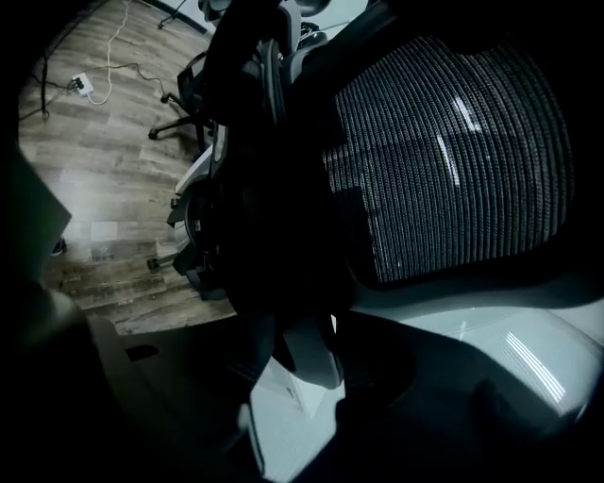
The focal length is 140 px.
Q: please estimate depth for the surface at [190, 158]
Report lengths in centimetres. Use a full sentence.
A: The surface at [190, 158] lies at roughly 81.6 centimetres from the camera.
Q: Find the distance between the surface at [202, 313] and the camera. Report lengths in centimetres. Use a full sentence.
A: The surface at [202, 313] appears at a camera distance of 77.7 centimetres.
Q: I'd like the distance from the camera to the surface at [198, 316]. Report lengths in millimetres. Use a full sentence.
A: In this image, the depth of the surface at [198, 316] is roughly 746 millimetres.
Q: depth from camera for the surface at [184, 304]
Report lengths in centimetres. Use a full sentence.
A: The range from the camera to the surface at [184, 304] is 68.8 centimetres.
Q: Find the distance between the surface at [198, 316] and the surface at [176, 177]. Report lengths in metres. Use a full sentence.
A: Measured point to point, the surface at [198, 316] and the surface at [176, 177] are 0.940 metres apart.
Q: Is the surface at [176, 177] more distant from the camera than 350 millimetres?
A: Yep.
